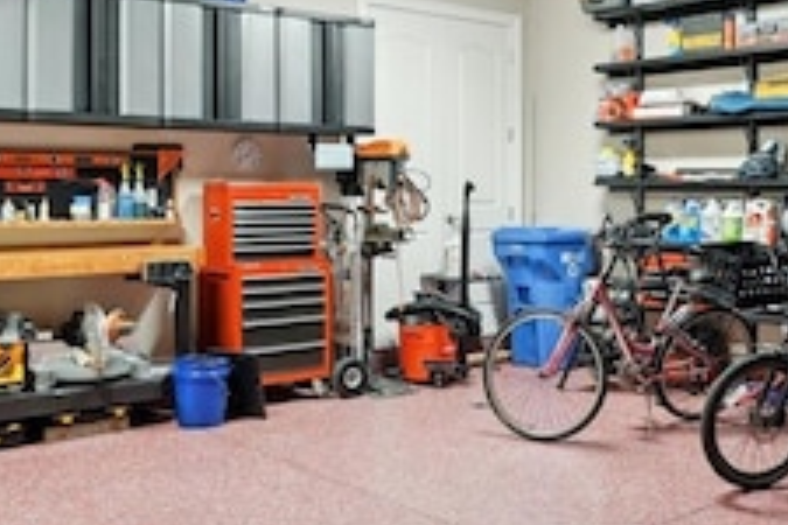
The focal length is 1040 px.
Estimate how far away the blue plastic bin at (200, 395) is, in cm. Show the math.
Edges: (199, 353), (199, 429)
True span: about 38.0 cm
Apparent span = 429 - 353 = 76 px
Depth = focal length * true span / apparent span = 1040 * 38.0 / 76 = 520.0 cm
